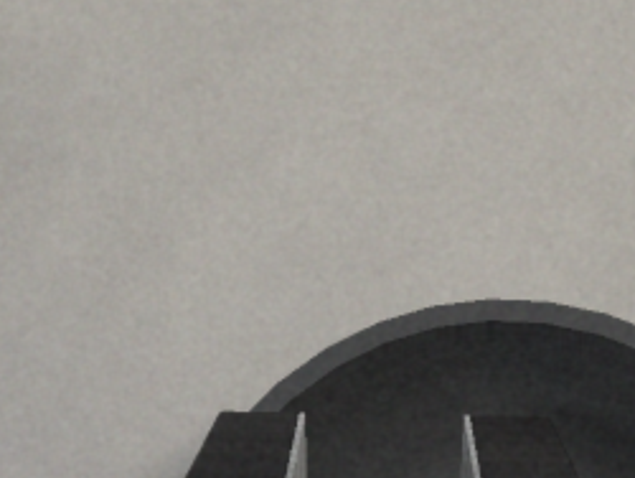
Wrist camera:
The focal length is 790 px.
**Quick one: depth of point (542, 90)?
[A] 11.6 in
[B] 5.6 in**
B

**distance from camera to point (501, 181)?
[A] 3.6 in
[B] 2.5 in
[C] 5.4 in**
C

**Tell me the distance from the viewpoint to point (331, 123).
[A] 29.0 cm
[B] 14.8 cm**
B

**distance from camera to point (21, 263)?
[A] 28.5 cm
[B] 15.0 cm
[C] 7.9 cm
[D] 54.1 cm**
B

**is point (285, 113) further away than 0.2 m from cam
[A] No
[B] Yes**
A

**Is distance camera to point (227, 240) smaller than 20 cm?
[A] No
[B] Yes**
B

